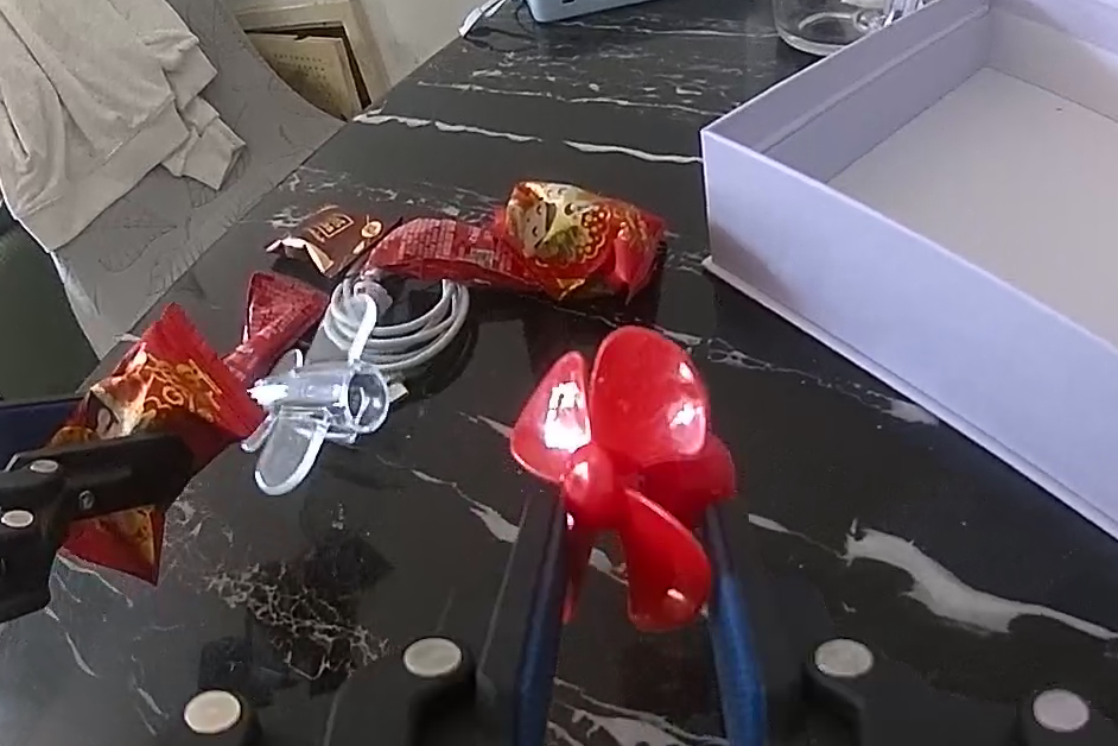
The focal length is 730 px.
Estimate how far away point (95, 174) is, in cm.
70.6
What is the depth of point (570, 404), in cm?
12.8
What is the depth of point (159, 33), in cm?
75.0
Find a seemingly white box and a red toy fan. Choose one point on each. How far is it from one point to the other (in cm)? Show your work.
Seemingly white box: at (1086, 203), depth: about 26.3 cm
Red toy fan: at (631, 455), depth: about 11.9 cm
Offset across the image: about 20.6 cm
Depth offset = 26.3 - 11.9 = 14.4 cm
Total distance = sqrt(offset across the image^2 + depth offset^2) = sqrt(20.6^2 + 14.4^2) = 25.1 cm
